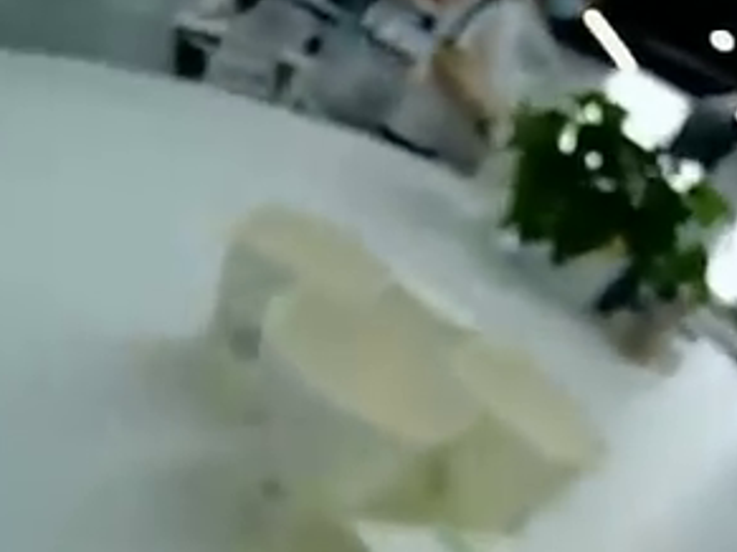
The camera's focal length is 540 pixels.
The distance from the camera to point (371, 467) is 144 mm.
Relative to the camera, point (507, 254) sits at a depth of 855 mm.
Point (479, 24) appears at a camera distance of 1380 mm.
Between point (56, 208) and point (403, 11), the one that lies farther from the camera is point (403, 11).
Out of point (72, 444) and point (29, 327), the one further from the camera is point (29, 327).
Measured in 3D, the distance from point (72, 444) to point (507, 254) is 762 mm.
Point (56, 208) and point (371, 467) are 299 mm apart.
